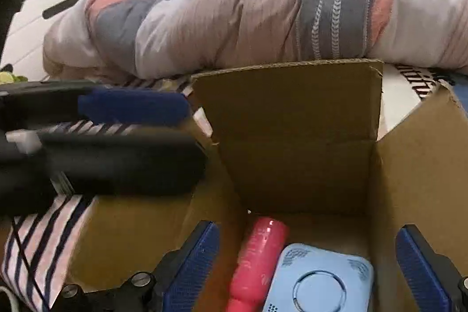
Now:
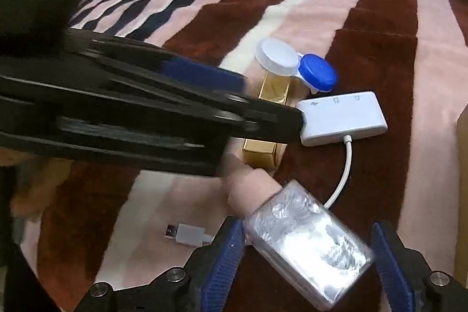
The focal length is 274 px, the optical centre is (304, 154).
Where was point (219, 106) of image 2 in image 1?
moved
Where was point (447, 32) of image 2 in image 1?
hidden
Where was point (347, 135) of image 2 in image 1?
hidden
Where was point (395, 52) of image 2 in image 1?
hidden
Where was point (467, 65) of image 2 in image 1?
hidden
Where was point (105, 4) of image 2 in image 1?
hidden
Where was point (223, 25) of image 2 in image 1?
hidden
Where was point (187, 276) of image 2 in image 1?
on the gripper
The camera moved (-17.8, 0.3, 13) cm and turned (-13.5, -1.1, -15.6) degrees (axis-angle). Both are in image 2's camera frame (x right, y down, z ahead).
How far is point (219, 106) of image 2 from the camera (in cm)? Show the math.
Same point in image 1: it moved, so can't triangulate
Estimated depth ~ 9.7 cm
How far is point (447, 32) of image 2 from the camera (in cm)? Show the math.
Same point in image 1: hidden, so can't triangulate
Estimated depth ~ 26.0 cm
